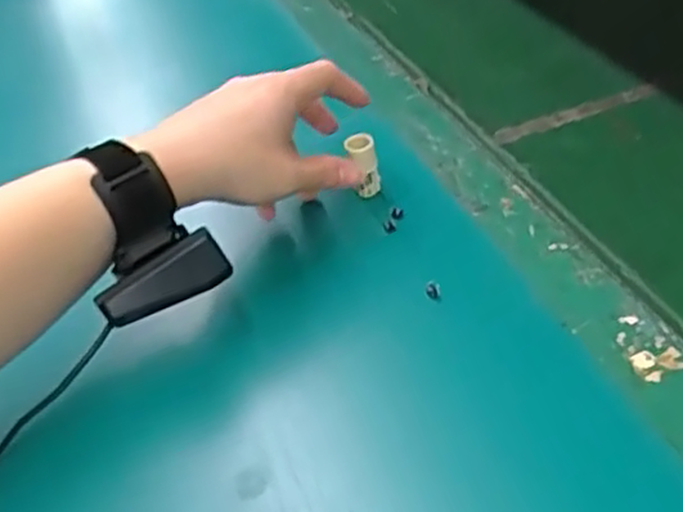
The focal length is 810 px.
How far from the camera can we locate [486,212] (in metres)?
0.51

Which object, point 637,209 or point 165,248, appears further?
point 637,209

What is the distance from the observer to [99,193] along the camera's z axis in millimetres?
402

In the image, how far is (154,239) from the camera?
0.43 metres

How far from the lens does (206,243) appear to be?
0.43m

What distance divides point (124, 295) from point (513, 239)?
227 mm

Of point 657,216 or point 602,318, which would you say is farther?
point 657,216

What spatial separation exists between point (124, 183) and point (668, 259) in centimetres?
32.4

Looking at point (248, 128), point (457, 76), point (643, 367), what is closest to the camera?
point (643, 367)

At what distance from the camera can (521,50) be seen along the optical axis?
2.255 feet

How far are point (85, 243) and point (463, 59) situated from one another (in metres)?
0.42

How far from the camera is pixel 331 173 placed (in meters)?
0.49

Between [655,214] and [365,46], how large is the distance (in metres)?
0.30

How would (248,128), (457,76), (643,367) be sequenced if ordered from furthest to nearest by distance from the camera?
1. (457,76)
2. (248,128)
3. (643,367)

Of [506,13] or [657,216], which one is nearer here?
[657,216]

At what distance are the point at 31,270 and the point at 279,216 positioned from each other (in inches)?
7.26

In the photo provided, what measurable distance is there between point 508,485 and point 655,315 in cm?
11.9

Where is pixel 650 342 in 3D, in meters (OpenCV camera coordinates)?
(0.157, 0.044, 0.412)

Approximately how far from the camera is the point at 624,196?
1.716 ft

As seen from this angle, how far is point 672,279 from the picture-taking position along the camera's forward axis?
488 millimetres

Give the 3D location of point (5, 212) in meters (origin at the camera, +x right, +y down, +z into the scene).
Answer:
(-0.160, -0.021, 0.386)

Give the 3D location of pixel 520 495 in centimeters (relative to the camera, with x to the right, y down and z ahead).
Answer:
(8.7, 11.7, 39.5)

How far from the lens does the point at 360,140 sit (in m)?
0.51
